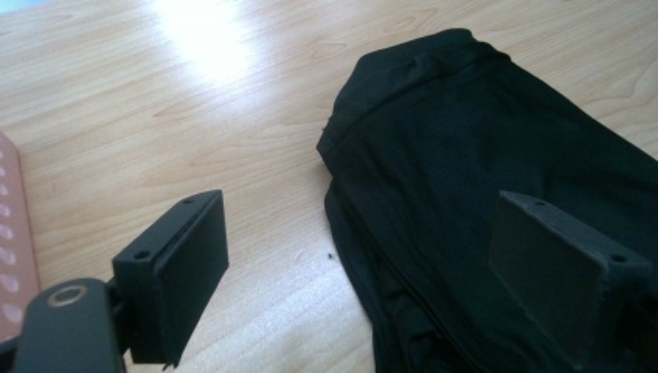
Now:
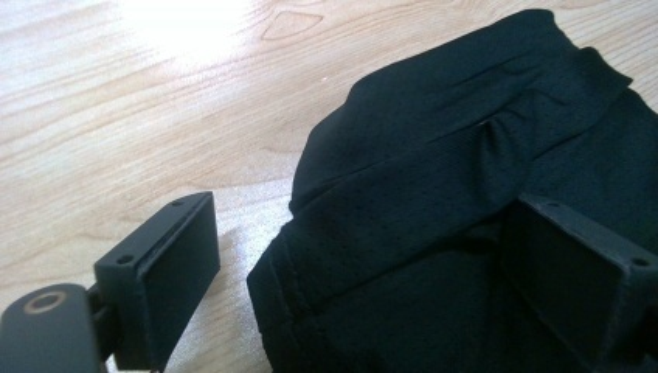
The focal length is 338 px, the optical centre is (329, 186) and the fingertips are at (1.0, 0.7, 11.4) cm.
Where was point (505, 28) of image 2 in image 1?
[439, 36]
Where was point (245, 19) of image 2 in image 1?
[301, 49]
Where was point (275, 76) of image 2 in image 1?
[321, 74]
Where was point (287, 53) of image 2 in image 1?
[326, 63]
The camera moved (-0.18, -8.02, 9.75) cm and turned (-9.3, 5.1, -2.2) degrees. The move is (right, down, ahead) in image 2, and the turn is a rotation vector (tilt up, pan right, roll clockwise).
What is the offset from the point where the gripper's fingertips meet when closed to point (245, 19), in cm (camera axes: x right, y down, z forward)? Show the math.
Match in image 1: (301, 49)
Lens distortion: small
Corrected for the turn = (301, 49) rotated by (9.3, -5.1, 2.2) degrees = (274, -24)
Parallax in y = -24 - 19 = -43 px
Pixels from centre = -24 - 186 = -210 px
Depth = (focal length * move down - pixels from centre * move ahead) / parallax = (338 * (-8.02) - (-210) * 9.75) / (-43) = (-2710.76 - (-2047.5)) / (-43) = -663.26 / (-43) = 15.4 cm
Right of the camera = (x - centre x) * depth / focal length = (245 - 329) * 15.4 / 338 = -3.8 cm
Down from the camera = (y - centre y) * depth / focal length = (19 - 186) * 15.4 / 338 = -7.6 cm
From the fingertips = (right, down, depth) - fingertips = (-3.8, -7.6, 15.4) - (1.0, 0.7, 11.4) = (-4.8, -8.3, 4.0) cm
Between the fingers? no
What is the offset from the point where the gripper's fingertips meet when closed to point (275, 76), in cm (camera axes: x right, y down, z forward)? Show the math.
Match in image 1: (321, 74)
Lens distortion: small
Corrected for the turn = (321, 74) rotated by (9.3, -5.1, 2.2) degrees = (295, 7)
Parallax in y = 7 - 76 = -69 px
Pixels from centre = 7 - 186 = -179 px
Depth = (focal length * move down - pixels from centre * move ahead) / parallax = (338 * (-8.02) - (-179) * 9.75) / (-69) = (-2710.76 - (-1745.25)) / (-69) = -965.51 / (-69) = 14.0 cm
Right of the camera = (x - centre x) * depth / focal length = (275 - 329) * 14.0 / 338 = -2.2 cm
Down from the camera = (y - centre y) * depth / focal length = (76 - 186) * 14.0 / 338 = -4.6 cm
From the fingertips = (right, down, depth) - fingertips = (-2.2, -4.6, 14.0) - (1.0, 0.7, 11.4) = (-3.2, -5.3, 2.6) cm
Between the fingers? no
